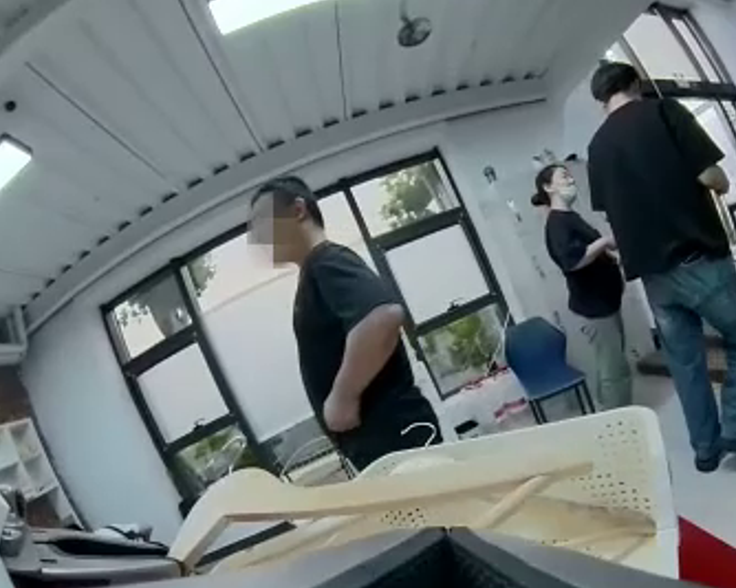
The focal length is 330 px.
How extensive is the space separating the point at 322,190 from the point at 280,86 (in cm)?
108.4

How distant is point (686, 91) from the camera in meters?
3.296

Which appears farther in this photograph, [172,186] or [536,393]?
[172,186]

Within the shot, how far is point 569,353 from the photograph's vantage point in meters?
2.154

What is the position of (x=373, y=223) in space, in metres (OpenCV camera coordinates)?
(0.041, -0.646, 3.128)

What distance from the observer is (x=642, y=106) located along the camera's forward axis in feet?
3.136

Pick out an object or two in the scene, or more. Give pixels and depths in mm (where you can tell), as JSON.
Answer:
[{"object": "basket", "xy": [631, 465], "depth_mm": 215}, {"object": "hanger", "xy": [391, 498]}]

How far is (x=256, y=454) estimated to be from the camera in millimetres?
2852

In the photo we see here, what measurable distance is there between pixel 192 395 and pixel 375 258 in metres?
2.097

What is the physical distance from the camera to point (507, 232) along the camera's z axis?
2423 millimetres

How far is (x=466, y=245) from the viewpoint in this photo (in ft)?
10.020

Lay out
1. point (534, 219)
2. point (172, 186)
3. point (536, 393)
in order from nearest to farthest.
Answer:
point (536, 393) < point (534, 219) < point (172, 186)

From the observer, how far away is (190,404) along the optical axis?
2.955 m

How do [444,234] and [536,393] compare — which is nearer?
[536,393]

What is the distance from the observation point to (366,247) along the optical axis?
308.0 cm

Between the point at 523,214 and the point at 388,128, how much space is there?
1368 mm

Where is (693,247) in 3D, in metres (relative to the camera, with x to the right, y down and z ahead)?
(1.130, -0.233, 0.857)

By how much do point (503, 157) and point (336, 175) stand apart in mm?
1532
